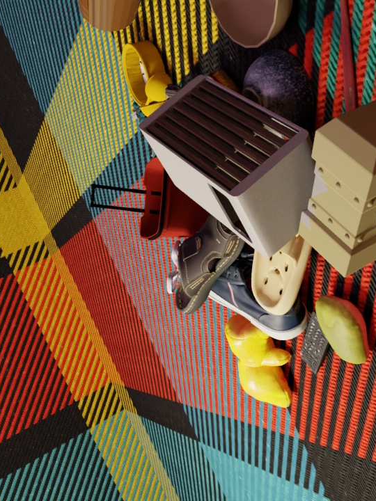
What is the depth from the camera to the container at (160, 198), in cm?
110.5
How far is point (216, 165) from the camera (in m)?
0.76
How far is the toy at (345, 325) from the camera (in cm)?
93.2
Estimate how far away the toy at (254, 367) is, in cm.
121.6
